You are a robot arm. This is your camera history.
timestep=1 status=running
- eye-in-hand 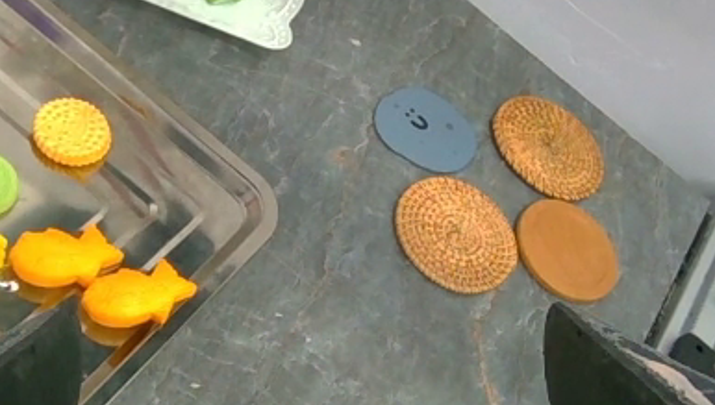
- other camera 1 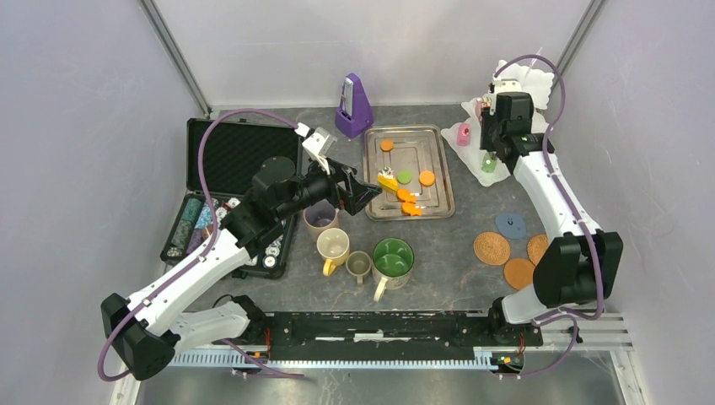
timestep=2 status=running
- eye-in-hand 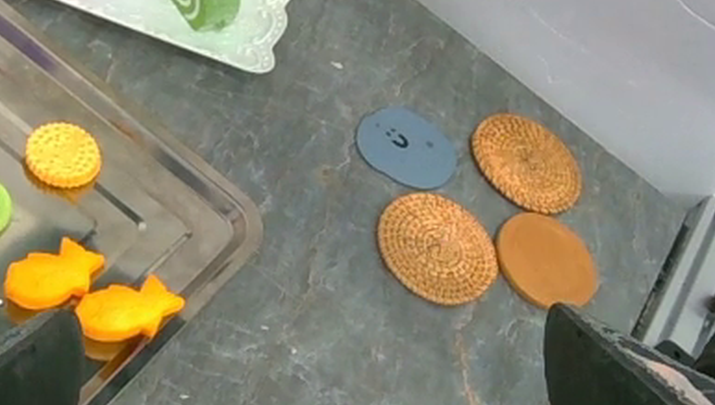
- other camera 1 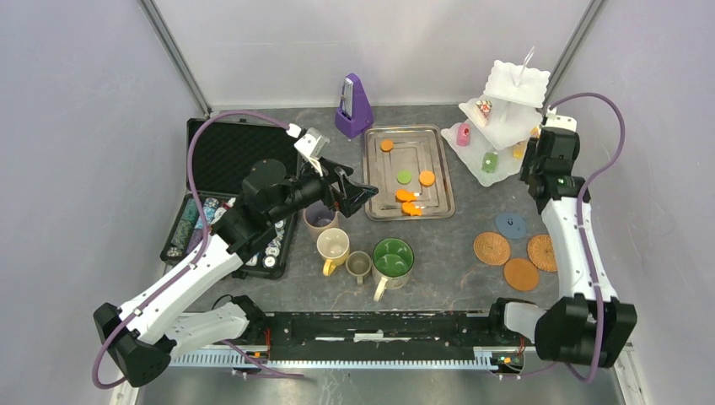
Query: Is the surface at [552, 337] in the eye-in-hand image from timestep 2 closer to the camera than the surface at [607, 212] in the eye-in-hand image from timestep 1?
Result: yes
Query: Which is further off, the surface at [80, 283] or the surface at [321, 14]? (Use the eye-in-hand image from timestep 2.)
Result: the surface at [321, 14]
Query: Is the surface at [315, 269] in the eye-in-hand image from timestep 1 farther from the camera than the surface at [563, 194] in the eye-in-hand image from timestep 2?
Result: no
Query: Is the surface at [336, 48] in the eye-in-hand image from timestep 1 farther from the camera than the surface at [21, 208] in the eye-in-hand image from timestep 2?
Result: yes
